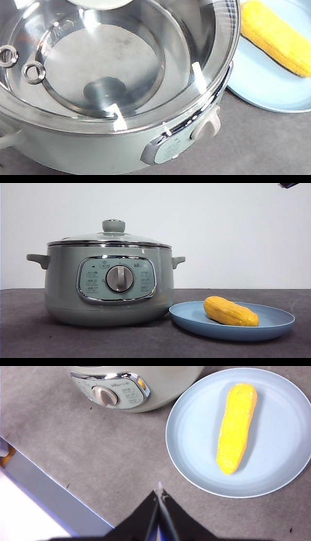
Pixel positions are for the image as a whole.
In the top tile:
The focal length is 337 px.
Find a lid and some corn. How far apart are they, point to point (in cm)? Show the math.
Lid: pixel (171, 25), depth ≈ 37.9 cm
Corn: pixel (283, 38), depth ≈ 42.5 cm
Offset in the image plane ≈ 14.0 cm
Depth offset = 42.5 − 37.9 = 4.6 cm
Total distance = √(offset in the image plane² + depth offset²) = √(14.0² + 4.6²) = 14.7 cm
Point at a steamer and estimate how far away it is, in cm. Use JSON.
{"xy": [86, 152], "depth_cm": 26.7}
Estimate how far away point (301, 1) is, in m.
0.476
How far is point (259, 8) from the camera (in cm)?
43.3
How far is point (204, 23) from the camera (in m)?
0.334
